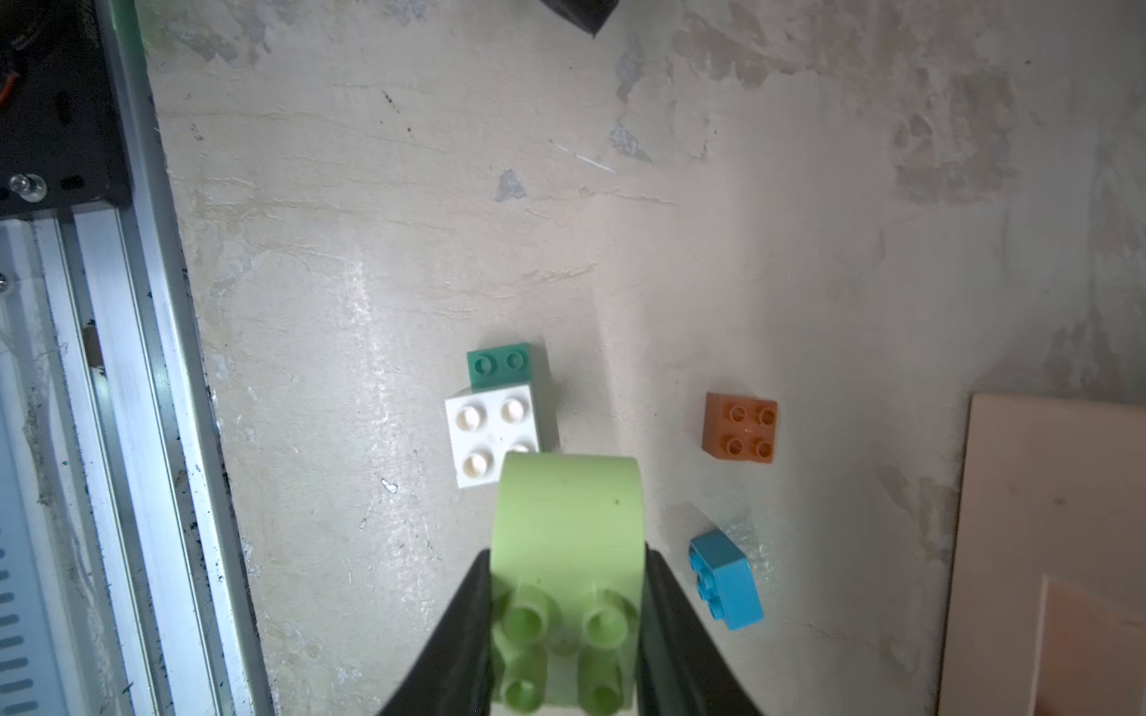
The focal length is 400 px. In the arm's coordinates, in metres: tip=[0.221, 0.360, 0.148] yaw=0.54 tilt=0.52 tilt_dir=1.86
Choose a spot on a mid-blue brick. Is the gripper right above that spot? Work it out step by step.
Mid-blue brick: pixel (726, 585)
Spot straight below the gripper: (569, 584)
Error right in the image ≈ 0.093 m
Error up in the image ≈ -0.052 m
Image right, in the arm's axes = (cos(yaw), sin(yaw)) = (cos(0.54), sin(0.54)) = (0.858, 0.514)
Image up, in the arm's axes = (-sin(yaw), cos(yaw)) = (-0.514, 0.858)
Move = error right × image right + error up × image up = 0.093 × (0.858, 0.514) + (-0.052) × (-0.514, 0.858) = (0.107, 0.003) m
Target = tip + move = (0.221, 0.360) + (0.107, 0.003) = (0.328, 0.363) m
Distance to move = √(0.107² + 0.003²) = 0.107 m
Lined up (within 0.02 m)? 0.107 ≥ 0.02, so no
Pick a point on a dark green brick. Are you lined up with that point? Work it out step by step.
Dark green brick: pixel (499, 366)
Spot straight below the gripper: (569, 584)
Error right in the image ≈ -0.020 m
Error up in the image ≈ 0.050 m
Image right, in the arm's axes = (cos(yaw), sin(yaw)) = (cos(0.54), sin(0.54)) = (0.858, 0.514)
Image up, in the arm's axes = (-sin(yaw), cos(yaw)) = (-0.514, 0.858)
Move = error right × image right + error up × image up = -0.020 × (0.858, 0.514) + 0.050 × (-0.514, 0.858) = (-0.043, 0.033) m
Target = tip + move = (0.221, 0.360) + (-0.043, 0.033) = (0.178, 0.393) m
Distance to move = √((-0.043)² + 0.033²) = 0.054 m
Lined up (within 0.02 m)? 0.054 ≥ 0.02, so no
